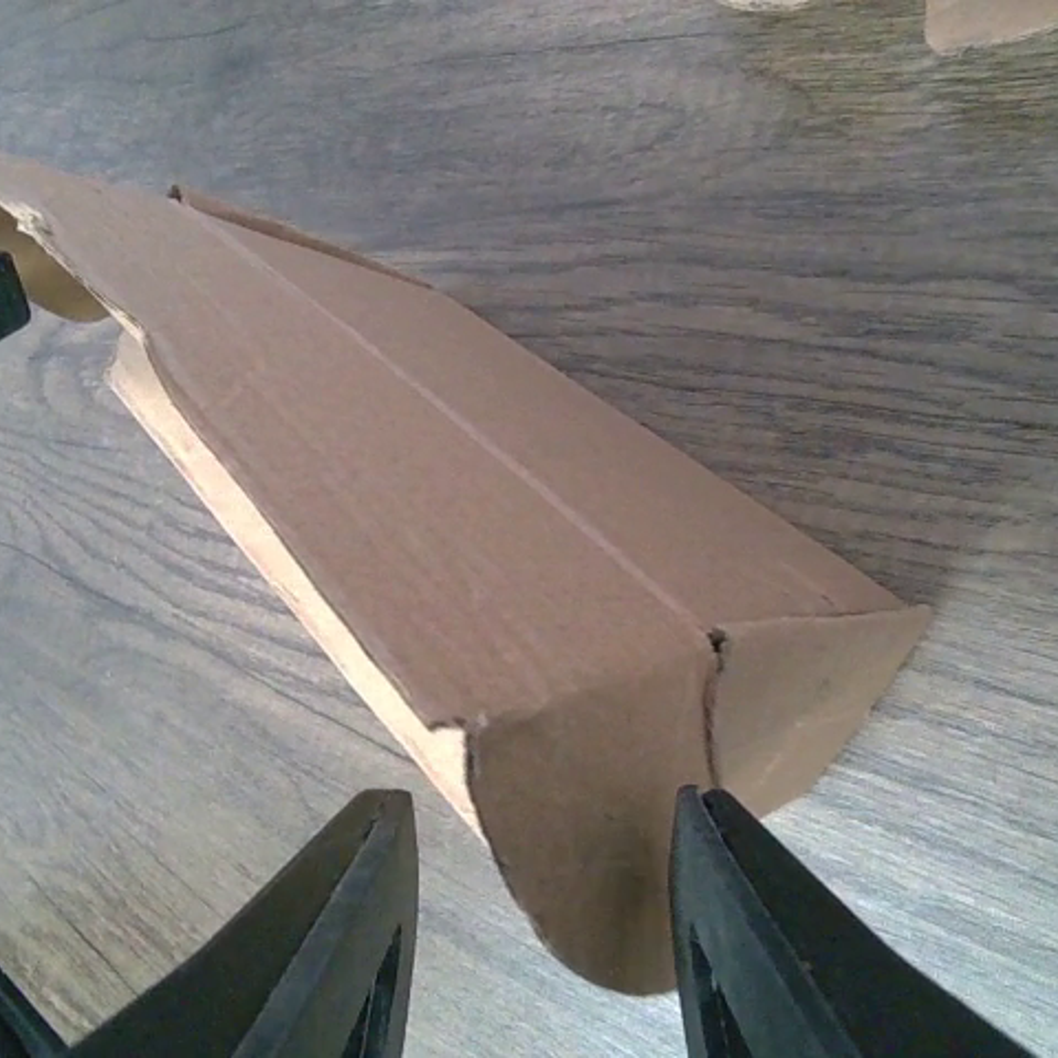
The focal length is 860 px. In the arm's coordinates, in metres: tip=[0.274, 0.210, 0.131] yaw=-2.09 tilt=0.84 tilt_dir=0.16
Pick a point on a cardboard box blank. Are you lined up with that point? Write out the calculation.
Cardboard box blank: at (585, 629)
Going straight down, the gripper lands at: (543, 839)
Offset right in the picture ≈ 0.003 m
Offset up in the picture ≈ 0.023 m
Picture right, in the arm's axes = (cos(yaw), sin(yaw)) = (cos(-2.09), sin(-2.09)) = (-0.496, -0.868)
Picture up, in the arm's axes = (-sin(yaw), cos(yaw)) = (0.868, -0.496)
Move = offset right * picture right + offset up * picture up = 0.003 * (-0.496, -0.868) + 0.023 * (0.868, -0.496) = (0.018, -0.014) m
Target = tip + move = (0.274, 0.210) + (0.018, -0.014) = (0.292, 0.196) m
Distance to move = sqrt(0.018^2 + (-0.014)^2) = 0.023 m
Lined up (within 0.02 m)? 0.023 >= 0.02, so no
